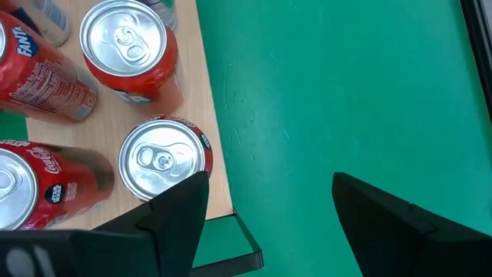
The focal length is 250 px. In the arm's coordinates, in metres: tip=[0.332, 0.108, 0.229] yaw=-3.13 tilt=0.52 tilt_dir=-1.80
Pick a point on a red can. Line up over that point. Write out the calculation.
Red can: at (164, 157)
Going straight down, the gripper lands at: (231, 178)
Error right in the picture ≈ -0.056 m
Error up in the picture ≈ 0.014 m
Picture right, in the arm's axes = (cos(yaw), sin(yaw)) = (cos(-3.13), sin(-3.13)) = (-1.000, -0.012)
Picture up, in the arm's axes = (-sin(yaw), cos(yaw)) = (0.012, -1.000)
Move = error right × picture right + error up × picture up = -0.056 × (-1.000, -0.012) + 0.014 × (0.012, -1.000) = (0.056, -0.013) m
Target = tip + move = (0.332, 0.108) + (0.056, -0.013) = (0.388, 0.095) m
Distance to move = √(0.056² + (-0.013)²) = 0.057 m
Lined up before moving (within 0.02 m)? 0.057 ≥ 0.02, so no
